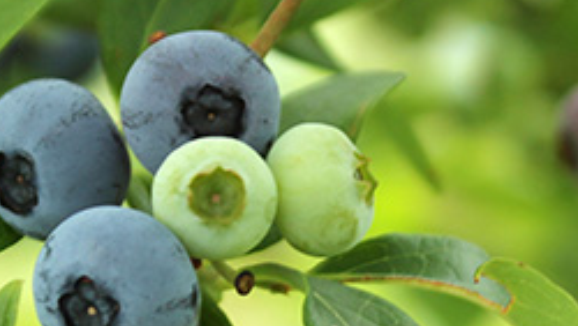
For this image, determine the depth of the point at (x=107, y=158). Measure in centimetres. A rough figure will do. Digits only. 20
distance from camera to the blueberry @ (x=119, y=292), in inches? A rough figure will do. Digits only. 7
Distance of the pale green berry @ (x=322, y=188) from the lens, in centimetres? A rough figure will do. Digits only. 19
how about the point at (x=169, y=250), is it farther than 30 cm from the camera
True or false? False.
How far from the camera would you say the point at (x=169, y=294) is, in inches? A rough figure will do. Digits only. 7
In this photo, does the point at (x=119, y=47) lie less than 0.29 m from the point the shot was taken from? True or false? True.
